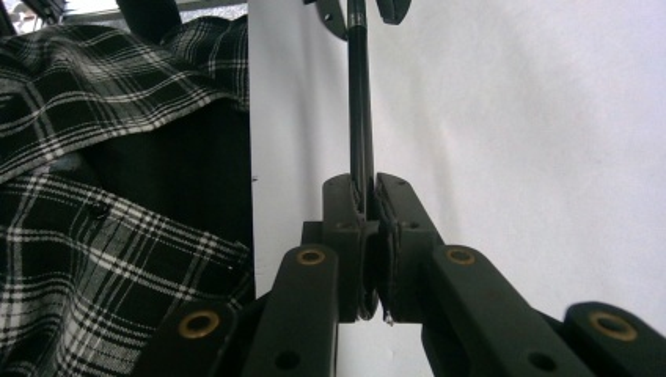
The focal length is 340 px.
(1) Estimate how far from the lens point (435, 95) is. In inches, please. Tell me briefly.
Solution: Approximately 8.3 inches.
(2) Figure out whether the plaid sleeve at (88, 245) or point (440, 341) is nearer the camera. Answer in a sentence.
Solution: Point (440, 341) is closer.
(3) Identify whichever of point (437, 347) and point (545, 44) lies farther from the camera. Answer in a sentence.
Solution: My answer is point (545, 44).
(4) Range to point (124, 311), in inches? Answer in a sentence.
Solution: It's about 7.4 inches away.
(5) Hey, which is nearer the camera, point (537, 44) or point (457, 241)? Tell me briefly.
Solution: Closer: point (457, 241)
